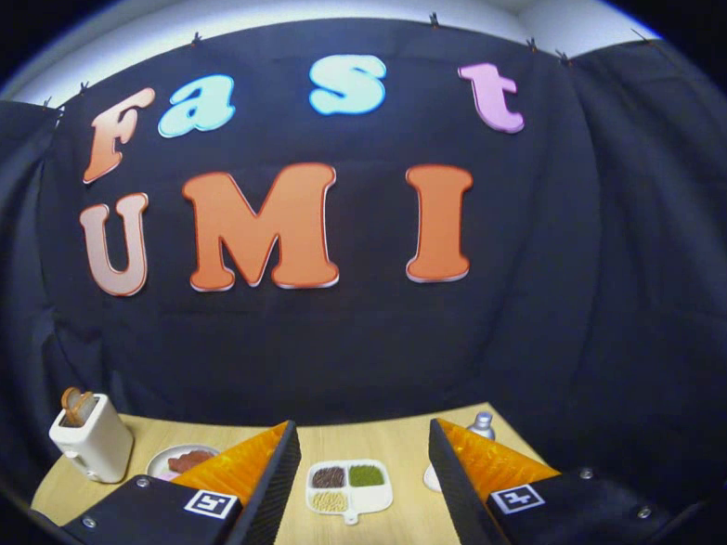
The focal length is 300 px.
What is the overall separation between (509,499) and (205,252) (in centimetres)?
73.0

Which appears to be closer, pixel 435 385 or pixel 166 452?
pixel 166 452

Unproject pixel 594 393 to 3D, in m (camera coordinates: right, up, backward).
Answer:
(0.689, -0.385, -0.636)

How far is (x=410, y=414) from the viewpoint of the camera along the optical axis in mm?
741

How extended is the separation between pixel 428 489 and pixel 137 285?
864mm

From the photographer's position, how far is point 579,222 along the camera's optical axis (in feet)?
2.169

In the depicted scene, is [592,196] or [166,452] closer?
[166,452]

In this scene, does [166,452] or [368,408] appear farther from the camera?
[368,408]

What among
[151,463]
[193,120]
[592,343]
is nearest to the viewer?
[151,463]

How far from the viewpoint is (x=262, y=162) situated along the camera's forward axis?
62.7cm

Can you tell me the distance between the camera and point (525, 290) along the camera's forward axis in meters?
0.710

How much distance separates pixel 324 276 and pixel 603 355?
0.815m

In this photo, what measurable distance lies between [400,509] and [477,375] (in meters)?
0.493

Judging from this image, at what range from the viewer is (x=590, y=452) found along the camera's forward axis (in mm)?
562

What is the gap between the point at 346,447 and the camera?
1.773ft

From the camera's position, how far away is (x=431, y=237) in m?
0.673

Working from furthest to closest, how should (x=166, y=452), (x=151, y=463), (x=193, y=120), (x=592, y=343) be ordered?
1. (x=592, y=343)
2. (x=193, y=120)
3. (x=166, y=452)
4. (x=151, y=463)

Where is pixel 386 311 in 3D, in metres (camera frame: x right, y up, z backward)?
(0.053, -0.102, -0.691)

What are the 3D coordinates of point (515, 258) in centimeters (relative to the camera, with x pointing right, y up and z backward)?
(38.0, 4.7, -69.6)

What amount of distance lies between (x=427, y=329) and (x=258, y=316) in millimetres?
402

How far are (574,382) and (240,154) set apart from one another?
118.8 centimetres

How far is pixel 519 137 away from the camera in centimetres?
64.2

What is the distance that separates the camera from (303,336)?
2.244 feet
